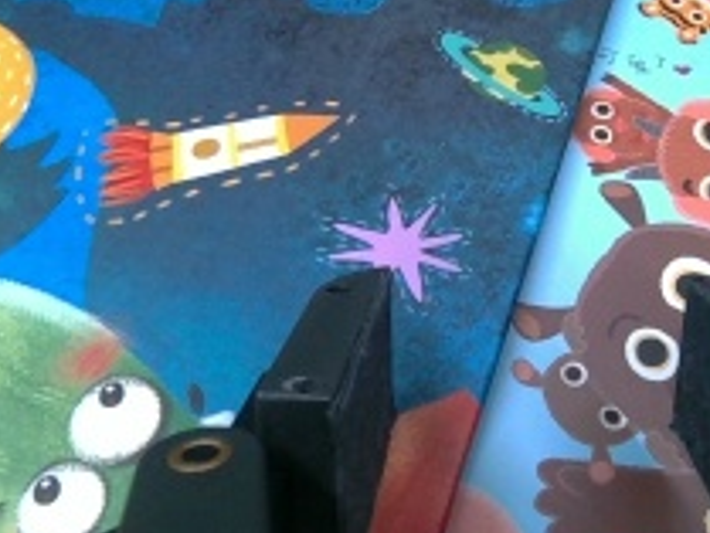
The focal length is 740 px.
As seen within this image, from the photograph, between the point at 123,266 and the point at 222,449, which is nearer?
the point at 222,449

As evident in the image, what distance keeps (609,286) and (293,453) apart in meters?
0.08

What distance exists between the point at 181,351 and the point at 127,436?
0.01 metres

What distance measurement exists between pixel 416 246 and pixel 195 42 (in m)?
0.06

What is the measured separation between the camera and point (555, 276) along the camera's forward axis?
0.417 feet

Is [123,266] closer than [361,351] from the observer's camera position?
No

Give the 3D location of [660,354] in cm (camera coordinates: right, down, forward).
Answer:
(5.1, 1.5, 11.7)

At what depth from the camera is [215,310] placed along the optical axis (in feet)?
0.36

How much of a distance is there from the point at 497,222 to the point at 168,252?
57mm

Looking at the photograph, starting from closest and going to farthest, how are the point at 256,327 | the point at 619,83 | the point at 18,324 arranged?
the point at 256,327 < the point at 18,324 < the point at 619,83

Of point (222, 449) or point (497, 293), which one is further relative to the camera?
point (497, 293)

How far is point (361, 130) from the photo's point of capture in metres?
0.14

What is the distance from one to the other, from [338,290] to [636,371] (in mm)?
56

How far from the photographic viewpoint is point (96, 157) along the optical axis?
0.14 metres

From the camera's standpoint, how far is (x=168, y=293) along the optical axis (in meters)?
0.12

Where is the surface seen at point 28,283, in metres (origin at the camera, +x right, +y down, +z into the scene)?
(-0.052, 0.003, 0.127)

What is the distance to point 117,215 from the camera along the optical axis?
13.3cm

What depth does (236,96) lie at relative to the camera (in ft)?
0.45

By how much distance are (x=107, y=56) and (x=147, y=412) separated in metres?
0.08

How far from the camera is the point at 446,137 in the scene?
14.0cm

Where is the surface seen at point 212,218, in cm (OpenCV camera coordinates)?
(-2.4, -0.8, 13.2)

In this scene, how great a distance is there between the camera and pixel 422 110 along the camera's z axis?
0.472ft

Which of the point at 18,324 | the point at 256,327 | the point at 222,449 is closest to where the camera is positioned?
the point at 222,449
